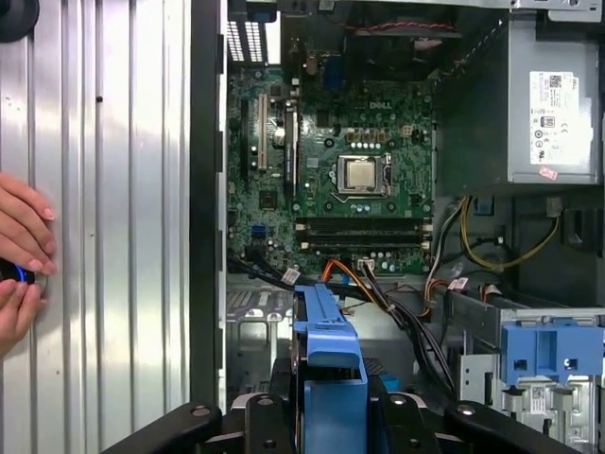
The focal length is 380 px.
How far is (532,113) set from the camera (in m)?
0.313

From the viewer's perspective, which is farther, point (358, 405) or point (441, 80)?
point (441, 80)

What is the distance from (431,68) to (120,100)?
36.2 centimetres

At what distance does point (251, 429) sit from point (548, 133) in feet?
1.112

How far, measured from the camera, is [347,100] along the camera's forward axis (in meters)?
0.449

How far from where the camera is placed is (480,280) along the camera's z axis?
1.502ft

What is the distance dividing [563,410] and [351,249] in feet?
0.806

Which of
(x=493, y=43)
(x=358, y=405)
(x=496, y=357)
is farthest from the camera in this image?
(x=493, y=43)

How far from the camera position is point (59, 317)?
453 millimetres

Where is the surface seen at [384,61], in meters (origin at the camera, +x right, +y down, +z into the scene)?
(0.080, -0.165, 0.357)

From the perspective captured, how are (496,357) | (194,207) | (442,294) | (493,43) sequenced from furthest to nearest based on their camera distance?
(442,294) > (493,43) > (496,357) > (194,207)

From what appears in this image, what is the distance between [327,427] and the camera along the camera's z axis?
4.80 inches

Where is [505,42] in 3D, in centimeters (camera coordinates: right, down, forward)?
(17.5, -16.3, 31.7)

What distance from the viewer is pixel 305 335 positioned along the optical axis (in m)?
0.144

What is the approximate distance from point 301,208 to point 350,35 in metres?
0.196

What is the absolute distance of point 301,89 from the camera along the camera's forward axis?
0.409 m

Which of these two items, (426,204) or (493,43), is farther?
(426,204)

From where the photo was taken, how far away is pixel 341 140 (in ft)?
1.474

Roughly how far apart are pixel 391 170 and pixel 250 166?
16.9 centimetres

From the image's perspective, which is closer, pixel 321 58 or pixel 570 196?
pixel 570 196

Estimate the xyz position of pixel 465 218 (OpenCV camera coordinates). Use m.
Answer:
(0.192, -0.016, 0.435)

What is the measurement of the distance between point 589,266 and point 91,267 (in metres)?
0.531

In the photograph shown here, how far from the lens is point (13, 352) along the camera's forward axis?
450 millimetres
